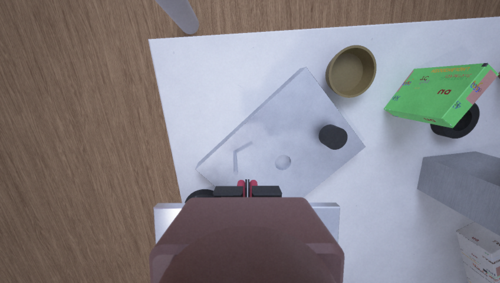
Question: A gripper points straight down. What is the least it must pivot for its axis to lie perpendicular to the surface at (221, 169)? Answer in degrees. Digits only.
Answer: 0

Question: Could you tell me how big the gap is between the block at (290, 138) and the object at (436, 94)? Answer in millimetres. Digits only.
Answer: 58

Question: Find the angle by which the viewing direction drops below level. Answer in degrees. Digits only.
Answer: 73

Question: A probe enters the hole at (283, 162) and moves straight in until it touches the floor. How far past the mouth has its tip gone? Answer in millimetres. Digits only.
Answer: 7

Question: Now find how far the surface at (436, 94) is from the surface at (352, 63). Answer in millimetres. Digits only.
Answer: 98

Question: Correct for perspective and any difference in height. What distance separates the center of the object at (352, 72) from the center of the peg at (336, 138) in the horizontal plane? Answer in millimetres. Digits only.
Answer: 83

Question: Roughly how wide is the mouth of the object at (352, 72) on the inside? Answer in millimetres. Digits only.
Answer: 56

